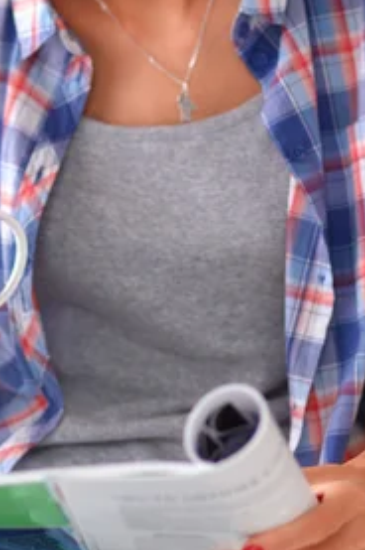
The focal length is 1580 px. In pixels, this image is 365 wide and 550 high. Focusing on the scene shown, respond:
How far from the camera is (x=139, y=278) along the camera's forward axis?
1226mm

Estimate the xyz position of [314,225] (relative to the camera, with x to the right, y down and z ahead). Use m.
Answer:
(0.10, -0.04, 1.20)

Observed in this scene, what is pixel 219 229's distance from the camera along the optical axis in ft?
3.99

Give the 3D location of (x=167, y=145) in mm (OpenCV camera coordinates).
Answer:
(-11, -99, 1215)

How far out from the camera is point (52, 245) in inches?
48.9

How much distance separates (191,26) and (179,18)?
13mm

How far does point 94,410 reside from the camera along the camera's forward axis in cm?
125

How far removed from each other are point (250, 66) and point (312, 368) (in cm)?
24

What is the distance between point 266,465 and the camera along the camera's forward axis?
2.75 feet

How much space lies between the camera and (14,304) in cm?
124

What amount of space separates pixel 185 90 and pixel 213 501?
48 centimetres

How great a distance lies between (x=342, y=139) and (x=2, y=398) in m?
0.34

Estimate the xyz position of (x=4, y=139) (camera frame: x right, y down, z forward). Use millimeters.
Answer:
(-143, -108, 1266)

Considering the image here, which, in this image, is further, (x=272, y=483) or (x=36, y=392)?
(x=36, y=392)

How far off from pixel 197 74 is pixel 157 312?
196 mm

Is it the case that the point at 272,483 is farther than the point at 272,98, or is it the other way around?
the point at 272,98

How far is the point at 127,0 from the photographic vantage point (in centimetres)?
131

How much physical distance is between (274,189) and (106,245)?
0.14 meters

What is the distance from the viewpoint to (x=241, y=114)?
123 centimetres

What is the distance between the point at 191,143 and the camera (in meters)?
1.21
